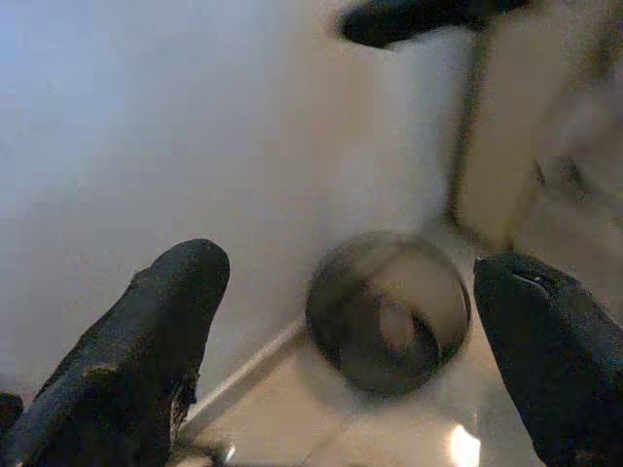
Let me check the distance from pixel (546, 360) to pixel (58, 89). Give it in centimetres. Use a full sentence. The 3D distance between pixel (546, 360) and pixel (58, 89) comes to 32.5 cm.
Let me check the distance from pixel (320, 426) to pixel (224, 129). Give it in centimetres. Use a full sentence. The 3D distance between pixel (320, 426) and pixel (224, 129) comes to 65.1 cm.
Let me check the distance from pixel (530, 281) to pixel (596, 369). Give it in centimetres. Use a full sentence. The 3D distance between pixel (530, 281) and pixel (596, 369) comes to 2.1 cm.
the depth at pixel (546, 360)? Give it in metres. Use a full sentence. Measured from the camera, pixel (546, 360) is 0.072 m away.
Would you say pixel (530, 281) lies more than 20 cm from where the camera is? no
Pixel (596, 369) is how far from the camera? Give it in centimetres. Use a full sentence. The distance between the lens and pixel (596, 369) is 6.1 cm.
